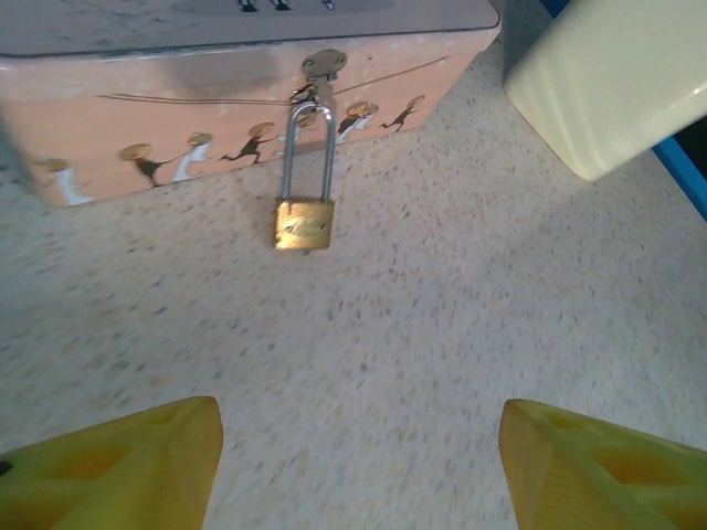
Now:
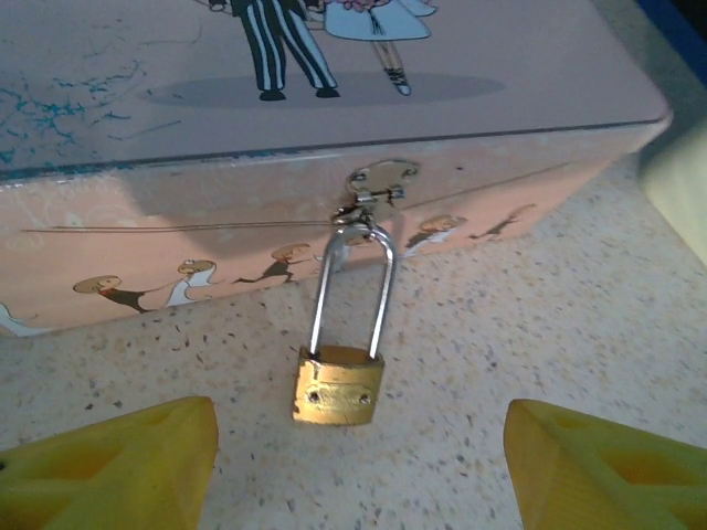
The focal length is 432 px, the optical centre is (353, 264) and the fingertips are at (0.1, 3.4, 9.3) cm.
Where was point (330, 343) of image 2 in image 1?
[295, 195]
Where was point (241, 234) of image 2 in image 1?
[232, 110]
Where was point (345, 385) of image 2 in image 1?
[309, 218]
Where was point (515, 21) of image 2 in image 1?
out of view
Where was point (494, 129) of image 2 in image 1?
[389, 31]
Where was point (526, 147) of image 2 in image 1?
[410, 43]
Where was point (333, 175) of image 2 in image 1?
[293, 60]
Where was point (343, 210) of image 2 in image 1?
[297, 91]
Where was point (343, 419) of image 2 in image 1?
[310, 243]
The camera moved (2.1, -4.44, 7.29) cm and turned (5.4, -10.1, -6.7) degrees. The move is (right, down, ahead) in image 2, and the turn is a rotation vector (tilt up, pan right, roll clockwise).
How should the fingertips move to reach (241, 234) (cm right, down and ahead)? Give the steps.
Match in image 1: (232, 110)
Lens distortion: small
Without the rotation = (232, 110) rotated by (-5.4, 10.1, 6.7) degrees = (328, 150)
Parallax in x = 328 - 241 = 87 px
Pixels from centre = 328 - 353 = -25 px
Depth = (focal length * move right - pixels from centre * move ahead) / parallax = (432 * 2.1 - (-25) * 7.29) / 87 = (907.2 - (-182.25)) / 87 = 1089.45 / 87 = 12.5 cm
Right of the camera = (x - centre x) * depth / focal length = (241 - 353) * 12.5 / 432 = -3.2 cm
Down from the camera = (y - centre y) * depth / focal length = (234 - 264) * 12.5 / 432 = -0.9 cm
From the fingertips = (right, down, depth) - fingertips = (-3.2, -0.9, 12.5) - (0.1, 3.4, 9.3) = (-3.3, -4.3, 3.2) cm
Between the fingers? no
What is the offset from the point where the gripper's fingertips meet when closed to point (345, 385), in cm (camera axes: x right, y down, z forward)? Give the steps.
Match in image 1: (309, 218)
Lens distortion: small
Without the rotation = (309, 218) rotated by (-5.4, 10.1, 6.7) degrees = (389, 259)
Parallax in y = 259 - 385 = -126 px
Pixels from centre = 259 - 264 = -5 px
Depth = (focal length * move down - pixels from centre * move ahead) / parallax = (432 * (-4.44) - (-5) * 7.29) / (-126) = (-1918.08 - (-36.45)) / (-126) = -1881.63 / (-126) = 14.9 cm
Right of the camera = (x - centre x) * depth / focal length = (345 - 353) * 14.9 / 432 = -0.3 cm
Down from the camera = (y - centre y) * depth / focal length = (385 - 264) * 14.9 / 432 = 4.2 cm
From the fingertips = (right, down, depth) - fingertips = (-0.3, 4.2, 14.9) - (0.1, 3.4, 9.3) = (-0.4, 0.8, 5.6) cm
Between the fingers? no
